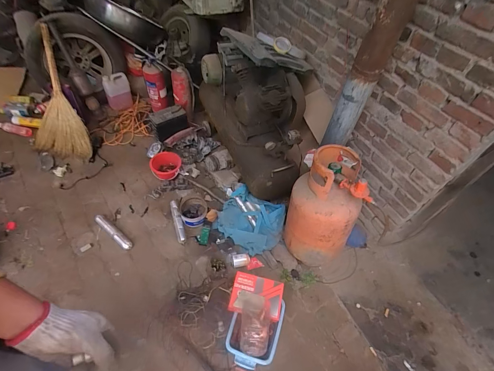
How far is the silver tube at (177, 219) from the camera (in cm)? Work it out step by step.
Edges: (172, 200), (183, 243)
Real span ~ 24.5 cm
Span in the image = sqrt((183 - 172)**2 + (243 - 200)**2) = 44 px
Focal length ~ 270 px
Depth = focal length * real span / span in the image = 270 * 24.5 / 44 = 150.3 cm
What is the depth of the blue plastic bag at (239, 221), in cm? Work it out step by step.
Edges: (222, 207), (281, 237)
Real span ~ 36.0 cm
Span in the image = sqrt((281 - 222)**2 + (237 - 207)**2) = 66 px
Depth = focal length * real span / span in the image = 270 * 36.0 / 66 = 147.3 cm
